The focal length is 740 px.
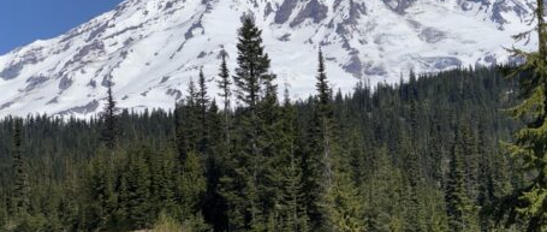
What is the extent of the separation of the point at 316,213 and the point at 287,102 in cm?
1080

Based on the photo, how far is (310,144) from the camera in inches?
2481

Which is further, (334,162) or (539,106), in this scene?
(334,162)

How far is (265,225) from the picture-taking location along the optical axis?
55150 millimetres

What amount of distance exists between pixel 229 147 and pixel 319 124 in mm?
9507

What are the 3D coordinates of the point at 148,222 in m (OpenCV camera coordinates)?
(-10.74, 9.35, 67.50)

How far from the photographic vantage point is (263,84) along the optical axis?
65973 mm

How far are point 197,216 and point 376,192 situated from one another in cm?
1503

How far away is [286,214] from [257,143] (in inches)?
267

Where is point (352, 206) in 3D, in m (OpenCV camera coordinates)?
(5.49, 6.19, 50.75)

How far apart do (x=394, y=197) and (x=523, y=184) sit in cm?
5207

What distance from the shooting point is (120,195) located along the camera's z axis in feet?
243

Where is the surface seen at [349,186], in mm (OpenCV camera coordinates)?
(6224, 5779, 60203)

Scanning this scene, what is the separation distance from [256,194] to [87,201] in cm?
2849

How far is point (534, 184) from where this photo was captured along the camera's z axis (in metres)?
16.4

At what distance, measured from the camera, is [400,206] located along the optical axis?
66.4 m

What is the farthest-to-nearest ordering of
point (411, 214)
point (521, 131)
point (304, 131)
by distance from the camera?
point (304, 131) > point (411, 214) > point (521, 131)

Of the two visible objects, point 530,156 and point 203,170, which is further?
point 203,170

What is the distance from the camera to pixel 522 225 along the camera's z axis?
17265mm

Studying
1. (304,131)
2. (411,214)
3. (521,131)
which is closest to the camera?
(521,131)

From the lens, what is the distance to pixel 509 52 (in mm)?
16826

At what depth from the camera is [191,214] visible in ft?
218

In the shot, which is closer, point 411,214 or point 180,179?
point 411,214
